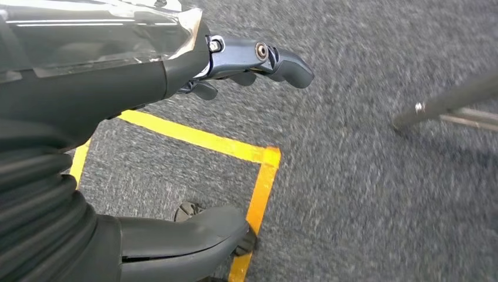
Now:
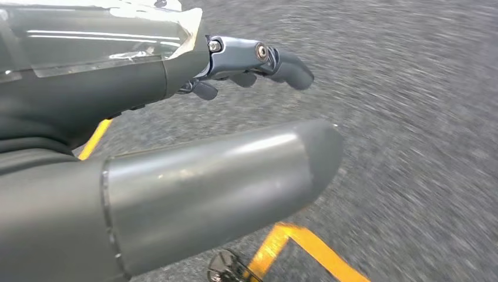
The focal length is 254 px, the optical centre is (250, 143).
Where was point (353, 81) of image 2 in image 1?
[238, 32]
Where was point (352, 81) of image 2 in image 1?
[237, 32]
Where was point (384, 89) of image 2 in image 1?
[265, 33]
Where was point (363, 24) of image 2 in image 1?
out of view
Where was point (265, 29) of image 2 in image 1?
out of view
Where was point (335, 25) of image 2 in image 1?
out of view
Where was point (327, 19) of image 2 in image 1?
out of view
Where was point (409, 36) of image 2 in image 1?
out of view
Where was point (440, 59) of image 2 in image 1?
out of view
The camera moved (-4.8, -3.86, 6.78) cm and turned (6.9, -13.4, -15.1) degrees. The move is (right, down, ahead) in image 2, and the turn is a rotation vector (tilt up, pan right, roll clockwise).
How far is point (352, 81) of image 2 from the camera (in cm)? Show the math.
In image 1: (237, 32)
Lens distortion: small
With the camera's turn undone = (237, 32) rotated by (-6.9, 13.4, 15.1) degrees = (321, 72)
Shift in x = 321 - 352 = -31 px
Pixels from centre = 321 - 250 = 71 px
Depth = (focal length * move right - pixels from centre * move ahead) / shift = (254 * (-4.8) - 71 * 6.78) / (-31) = (-1219.2 - 481.38) / (-31) = -1700.58 / (-31) = 54.9 cm
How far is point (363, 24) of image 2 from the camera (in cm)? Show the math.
In image 1: out of view, so can't triangulate
Estimated depth ~ 55.0 cm
